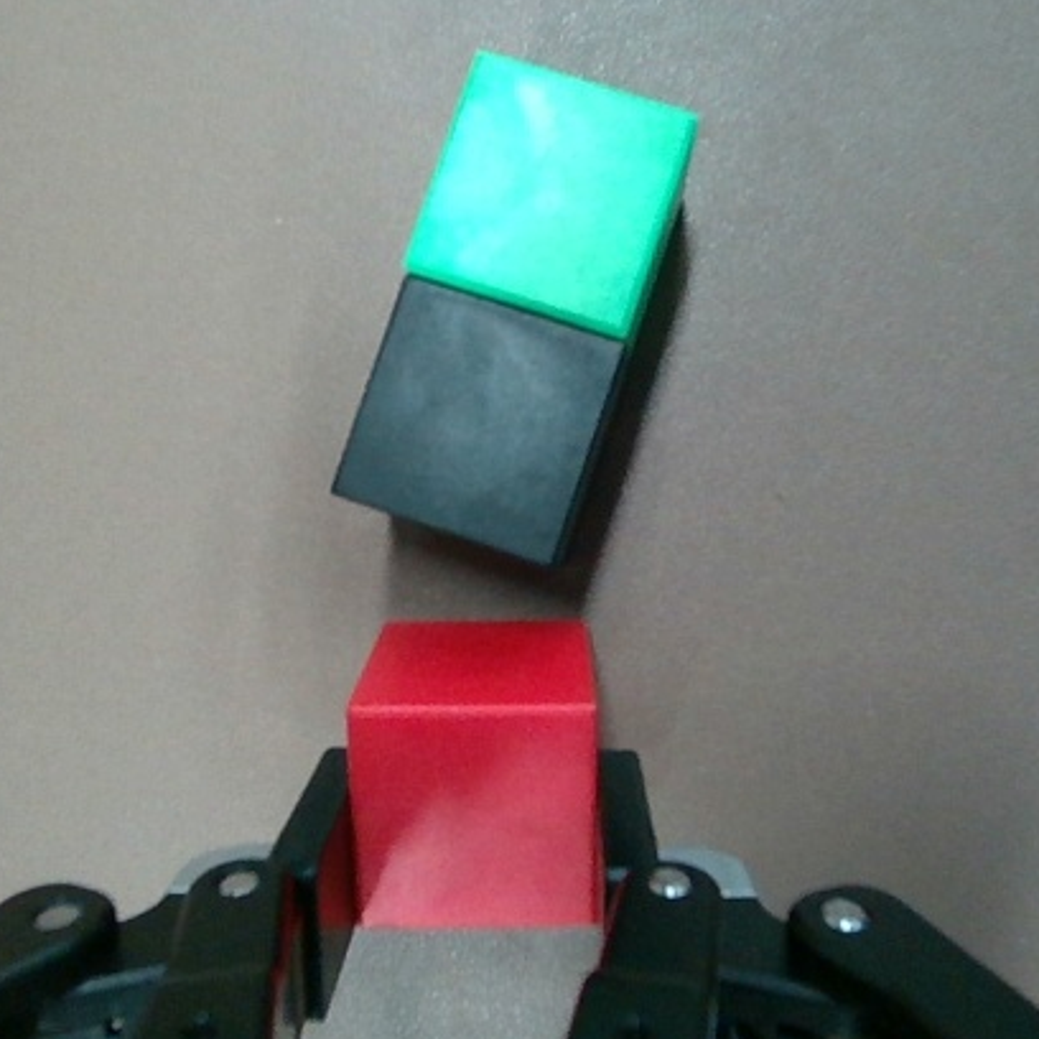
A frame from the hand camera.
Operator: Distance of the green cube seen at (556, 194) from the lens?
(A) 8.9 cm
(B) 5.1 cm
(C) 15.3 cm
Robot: C
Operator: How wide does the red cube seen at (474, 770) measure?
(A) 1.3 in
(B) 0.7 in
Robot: A
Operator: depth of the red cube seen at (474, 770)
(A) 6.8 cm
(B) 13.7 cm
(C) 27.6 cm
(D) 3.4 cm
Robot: B
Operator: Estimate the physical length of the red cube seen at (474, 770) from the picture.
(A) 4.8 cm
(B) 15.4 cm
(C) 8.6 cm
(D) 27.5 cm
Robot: A
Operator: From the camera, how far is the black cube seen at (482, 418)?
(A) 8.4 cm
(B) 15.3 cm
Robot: B
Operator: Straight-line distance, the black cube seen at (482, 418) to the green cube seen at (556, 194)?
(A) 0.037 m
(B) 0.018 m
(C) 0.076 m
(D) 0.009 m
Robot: A
